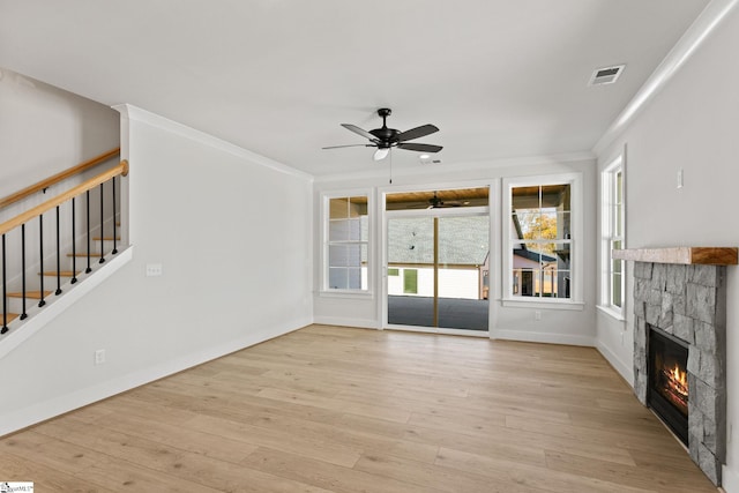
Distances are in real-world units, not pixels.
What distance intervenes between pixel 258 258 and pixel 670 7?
15.3 feet

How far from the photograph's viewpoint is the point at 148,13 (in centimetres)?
211

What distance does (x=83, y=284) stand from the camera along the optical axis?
3.01 m

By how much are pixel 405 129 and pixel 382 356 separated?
2651 mm

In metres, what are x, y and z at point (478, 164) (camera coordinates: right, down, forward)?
(1.60, -1.20, 5.45)

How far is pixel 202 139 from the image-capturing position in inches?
165

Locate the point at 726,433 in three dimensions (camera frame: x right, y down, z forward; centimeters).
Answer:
(193, 101, 201)

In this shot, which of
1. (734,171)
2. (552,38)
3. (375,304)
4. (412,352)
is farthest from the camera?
(375,304)

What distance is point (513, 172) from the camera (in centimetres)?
530

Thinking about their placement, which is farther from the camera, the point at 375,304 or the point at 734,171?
the point at 375,304

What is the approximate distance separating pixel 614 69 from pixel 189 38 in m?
2.94

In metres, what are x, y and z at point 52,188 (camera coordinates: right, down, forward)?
(-3.07, -0.56, 3.61)

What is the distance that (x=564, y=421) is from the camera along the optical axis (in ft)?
9.10

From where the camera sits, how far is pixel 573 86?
2.99 m

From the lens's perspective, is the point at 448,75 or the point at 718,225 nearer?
the point at 718,225

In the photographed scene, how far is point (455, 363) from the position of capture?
13.9 feet

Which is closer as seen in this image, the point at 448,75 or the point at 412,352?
the point at 448,75

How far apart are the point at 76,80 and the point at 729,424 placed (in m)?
4.88

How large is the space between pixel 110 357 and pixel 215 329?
1258 millimetres

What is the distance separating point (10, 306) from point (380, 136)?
11.5ft

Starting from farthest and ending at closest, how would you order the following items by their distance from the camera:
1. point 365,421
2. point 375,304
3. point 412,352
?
point 375,304 → point 412,352 → point 365,421

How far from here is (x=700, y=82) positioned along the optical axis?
7.51 feet

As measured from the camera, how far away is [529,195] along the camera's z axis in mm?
5363
